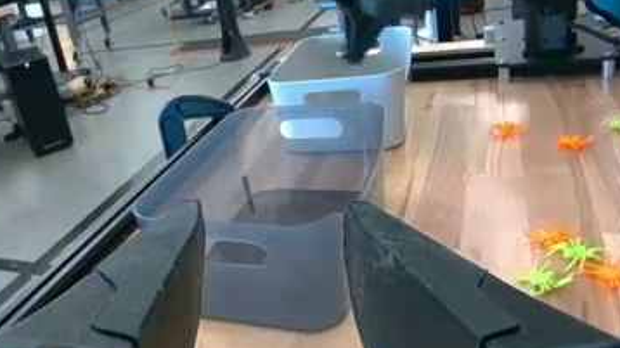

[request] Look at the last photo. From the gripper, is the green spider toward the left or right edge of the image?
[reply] right
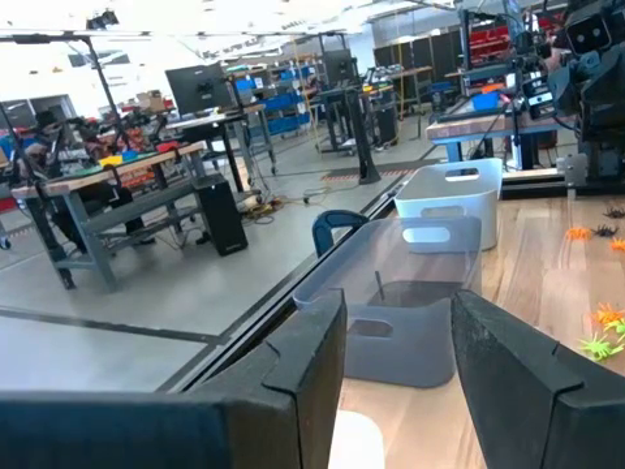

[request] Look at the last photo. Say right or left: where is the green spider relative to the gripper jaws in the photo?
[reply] right
